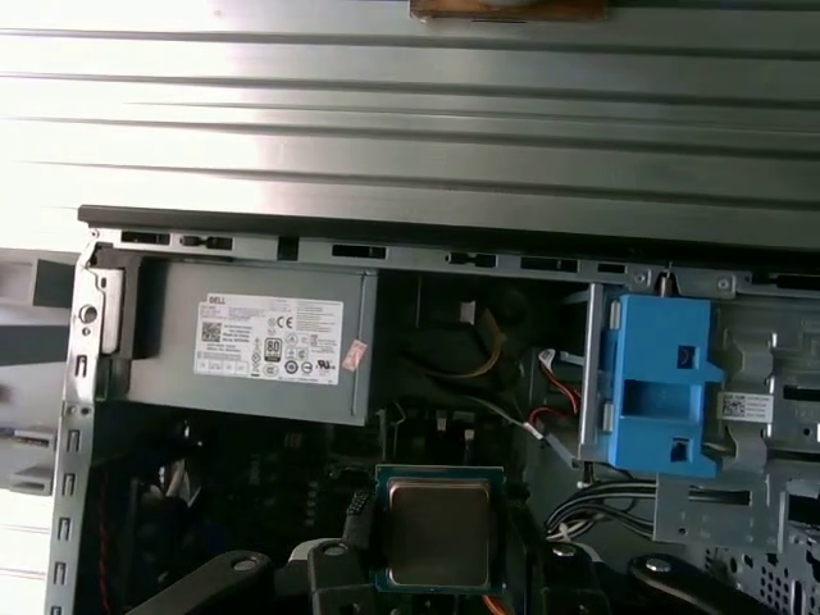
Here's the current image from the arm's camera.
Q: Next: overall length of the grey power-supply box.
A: 4.6 inches.
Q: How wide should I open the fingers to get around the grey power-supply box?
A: 3.0 inches.
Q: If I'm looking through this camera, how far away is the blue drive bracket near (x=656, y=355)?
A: 9.2 inches.
